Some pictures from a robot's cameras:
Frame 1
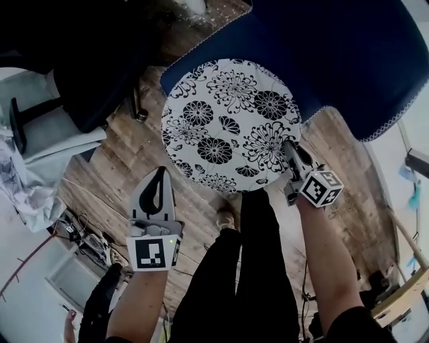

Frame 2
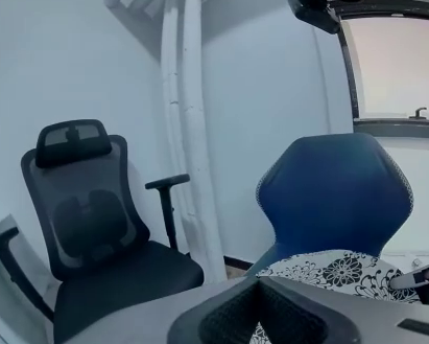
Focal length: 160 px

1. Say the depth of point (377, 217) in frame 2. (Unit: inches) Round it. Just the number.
10
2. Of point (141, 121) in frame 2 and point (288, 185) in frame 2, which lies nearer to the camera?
point (288, 185) in frame 2
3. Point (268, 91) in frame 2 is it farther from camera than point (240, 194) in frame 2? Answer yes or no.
no
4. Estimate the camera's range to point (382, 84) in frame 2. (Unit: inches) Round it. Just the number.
21
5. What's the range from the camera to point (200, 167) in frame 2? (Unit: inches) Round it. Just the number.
29
